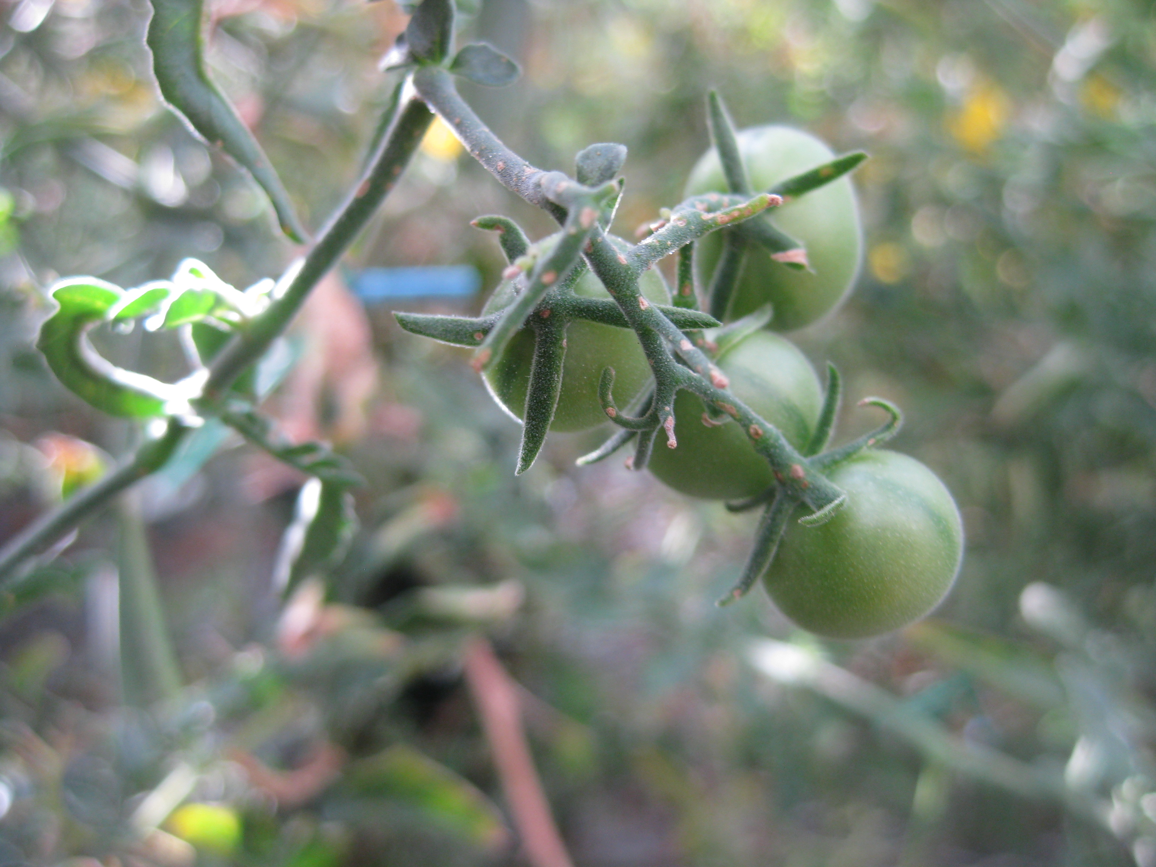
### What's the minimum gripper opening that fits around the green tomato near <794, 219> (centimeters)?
2.0 cm.

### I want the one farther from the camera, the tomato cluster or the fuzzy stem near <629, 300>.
The tomato cluster.

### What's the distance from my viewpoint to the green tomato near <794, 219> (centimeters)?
12.1 cm.

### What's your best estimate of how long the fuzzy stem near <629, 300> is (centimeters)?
5.4 cm.

